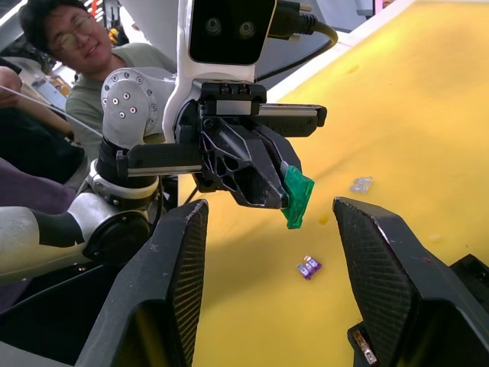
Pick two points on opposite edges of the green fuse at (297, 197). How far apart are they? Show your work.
Real size ~ 2.0 cm
Edge pixels: (297, 169), (297, 228)
Apparent size = 228 - 169 = 59 px
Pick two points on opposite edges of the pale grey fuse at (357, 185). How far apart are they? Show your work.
Real size ~ 2.0 cm
Edge pixels: (351, 185), (370, 185)
Apparent size = 370 - 351 = 19 px
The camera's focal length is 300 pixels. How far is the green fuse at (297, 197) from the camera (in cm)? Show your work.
Distance from the camera = focal length * real size / apparent size = 300 * 2.0 / 59 = 10.2 cm
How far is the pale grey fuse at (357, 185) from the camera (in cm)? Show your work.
Distance from the camera = focal length * real size / apparent size = 300 * 2.0 / 19 = 31.6 cm
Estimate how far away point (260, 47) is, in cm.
16.9
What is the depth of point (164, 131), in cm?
19.1
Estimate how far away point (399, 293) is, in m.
0.061
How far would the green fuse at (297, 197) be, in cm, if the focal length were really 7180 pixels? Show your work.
Distance from the camera = focal length * real size / apparent size = 7180 * 2.0 / 59 = 243.4 cm
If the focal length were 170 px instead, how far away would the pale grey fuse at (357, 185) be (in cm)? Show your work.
Distance from the camera = focal length * real size / apparent size = 170 * 2.0 / 19 = 17.9 cm
